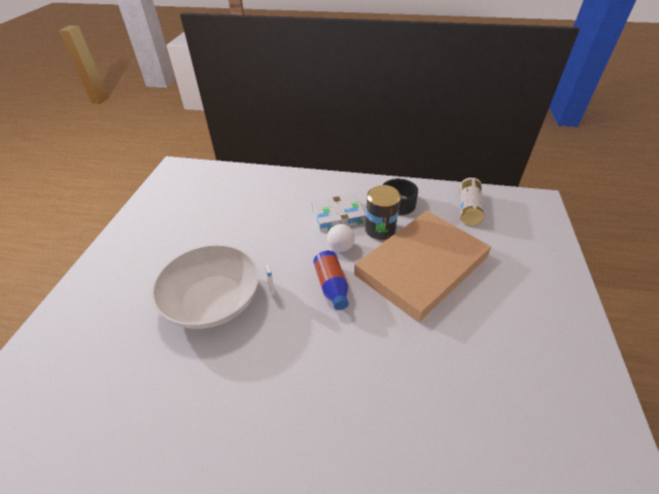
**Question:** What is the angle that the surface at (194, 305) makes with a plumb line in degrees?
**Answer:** 90°

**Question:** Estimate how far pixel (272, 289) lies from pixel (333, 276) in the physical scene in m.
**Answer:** 0.129 m

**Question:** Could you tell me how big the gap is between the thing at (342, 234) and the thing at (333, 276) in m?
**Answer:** 0.025 m

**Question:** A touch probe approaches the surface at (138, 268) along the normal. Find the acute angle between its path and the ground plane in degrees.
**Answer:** 90°

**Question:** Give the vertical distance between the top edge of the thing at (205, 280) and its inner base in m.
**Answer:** 0.054 m

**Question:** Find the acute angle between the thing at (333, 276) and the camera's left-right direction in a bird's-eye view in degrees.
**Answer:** 75°

